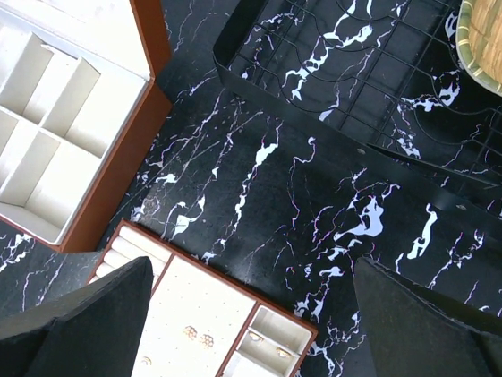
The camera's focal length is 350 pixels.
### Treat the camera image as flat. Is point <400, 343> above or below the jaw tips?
Below.

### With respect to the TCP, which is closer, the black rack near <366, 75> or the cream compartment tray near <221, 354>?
cream compartment tray

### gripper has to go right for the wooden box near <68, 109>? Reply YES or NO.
NO.

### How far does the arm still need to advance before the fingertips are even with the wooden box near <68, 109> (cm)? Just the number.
22.9

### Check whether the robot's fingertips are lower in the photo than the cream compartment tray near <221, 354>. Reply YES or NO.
NO.

